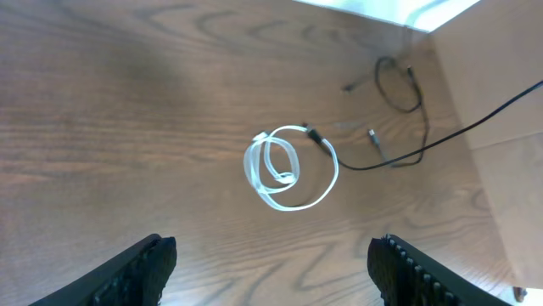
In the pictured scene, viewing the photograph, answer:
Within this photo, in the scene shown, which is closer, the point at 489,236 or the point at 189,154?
the point at 189,154

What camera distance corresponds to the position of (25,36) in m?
0.352

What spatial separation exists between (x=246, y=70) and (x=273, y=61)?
68mm

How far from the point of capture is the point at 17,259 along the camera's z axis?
0.297 metres

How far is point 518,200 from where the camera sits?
76.2cm

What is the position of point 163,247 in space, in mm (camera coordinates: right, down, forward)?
(-37, 31, 92)

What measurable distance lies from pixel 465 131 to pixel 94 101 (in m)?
0.970

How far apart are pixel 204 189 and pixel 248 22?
13.29 inches

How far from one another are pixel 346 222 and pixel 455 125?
55.6cm

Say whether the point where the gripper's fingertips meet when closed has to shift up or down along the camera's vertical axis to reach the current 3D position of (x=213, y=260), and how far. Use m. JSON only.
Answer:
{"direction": "down", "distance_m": 0.121}

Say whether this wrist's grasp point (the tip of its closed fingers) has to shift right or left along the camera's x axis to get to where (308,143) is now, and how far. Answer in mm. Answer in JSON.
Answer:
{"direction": "right", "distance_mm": 68}

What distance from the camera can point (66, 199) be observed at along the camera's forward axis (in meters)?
0.331

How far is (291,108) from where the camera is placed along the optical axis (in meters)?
0.537

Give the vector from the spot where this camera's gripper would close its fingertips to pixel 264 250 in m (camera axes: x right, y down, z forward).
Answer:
(-0.014, 0.120, 0.343)

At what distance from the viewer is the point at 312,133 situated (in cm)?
54.4

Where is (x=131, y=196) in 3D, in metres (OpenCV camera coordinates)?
(-0.190, 0.058, 0.366)

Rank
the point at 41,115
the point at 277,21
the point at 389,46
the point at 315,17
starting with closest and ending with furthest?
the point at 41,115 < the point at 277,21 < the point at 315,17 < the point at 389,46

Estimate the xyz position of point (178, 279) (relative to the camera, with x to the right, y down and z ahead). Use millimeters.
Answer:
(-128, 169, 369)

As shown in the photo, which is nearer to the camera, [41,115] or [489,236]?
[41,115]

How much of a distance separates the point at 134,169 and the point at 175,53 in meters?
0.200

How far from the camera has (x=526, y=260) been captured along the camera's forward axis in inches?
30.00

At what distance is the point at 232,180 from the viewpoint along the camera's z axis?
441mm

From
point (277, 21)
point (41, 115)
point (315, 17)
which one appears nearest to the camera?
point (41, 115)

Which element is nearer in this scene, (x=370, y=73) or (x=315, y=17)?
(x=315, y=17)

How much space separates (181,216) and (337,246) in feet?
0.943

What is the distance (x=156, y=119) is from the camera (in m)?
0.407

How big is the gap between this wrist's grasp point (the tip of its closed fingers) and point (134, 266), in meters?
0.043
